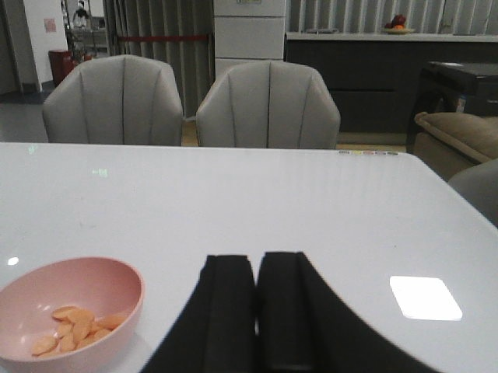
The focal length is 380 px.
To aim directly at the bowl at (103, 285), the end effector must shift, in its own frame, down.
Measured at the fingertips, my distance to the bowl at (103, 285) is 33 cm.
